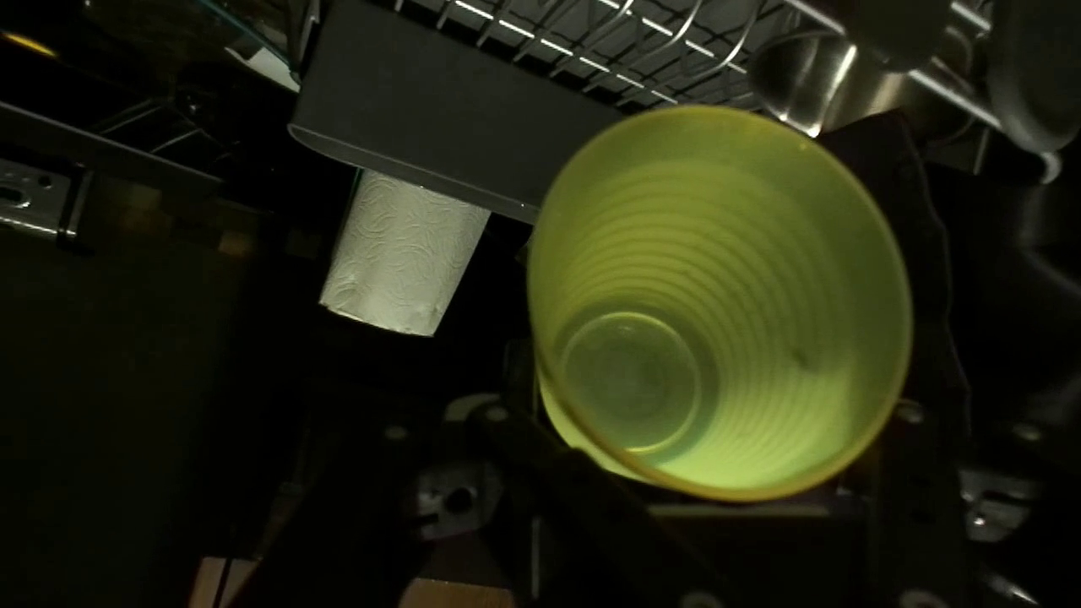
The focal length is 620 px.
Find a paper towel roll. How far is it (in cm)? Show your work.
Location: (410, 230)
Endpoints: (339, 236), (460, 278)
Size in pixels = √((460 - 339)² + (278 - 236)²) = 128 px
Actual size ≈ 13.0 cm
Depth = focal length × actual size / size in pixels = 620 × 13.0 / 128 = 63.0 cm
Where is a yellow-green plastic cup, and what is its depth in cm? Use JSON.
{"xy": [722, 302], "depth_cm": 18.8}
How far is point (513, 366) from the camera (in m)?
0.144
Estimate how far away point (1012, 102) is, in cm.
18.0
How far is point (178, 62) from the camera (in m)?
1.003
